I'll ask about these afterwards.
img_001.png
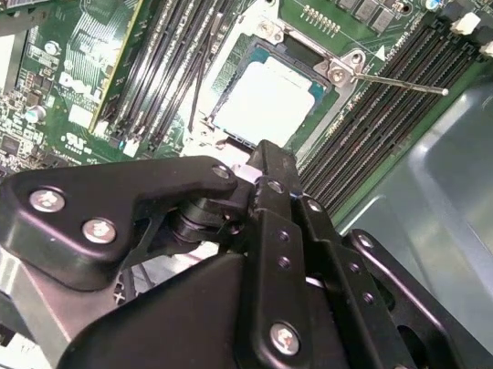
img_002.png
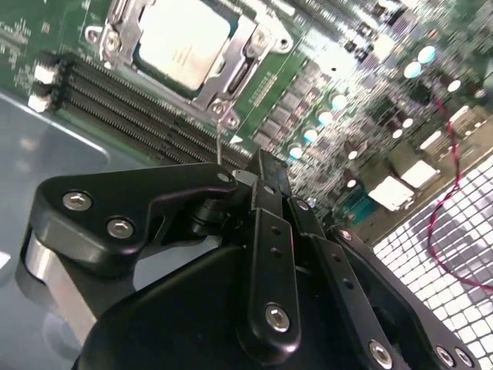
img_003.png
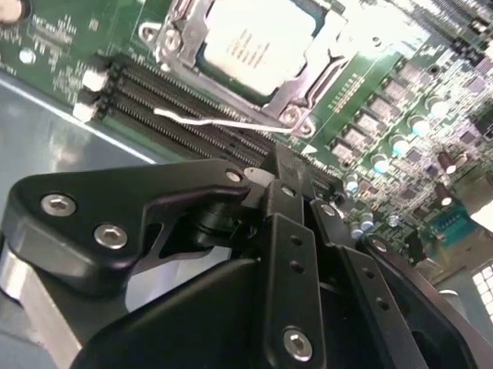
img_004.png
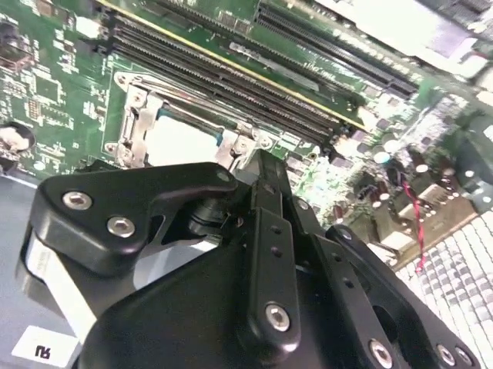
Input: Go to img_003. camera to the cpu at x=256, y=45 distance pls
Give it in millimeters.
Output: ~171 mm.
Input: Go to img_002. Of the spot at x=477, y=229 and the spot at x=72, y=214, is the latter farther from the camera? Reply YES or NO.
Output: NO.
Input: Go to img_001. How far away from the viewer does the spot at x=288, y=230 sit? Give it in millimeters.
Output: ~99 mm.
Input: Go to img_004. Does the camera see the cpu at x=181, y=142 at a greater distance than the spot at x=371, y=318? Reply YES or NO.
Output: YES.
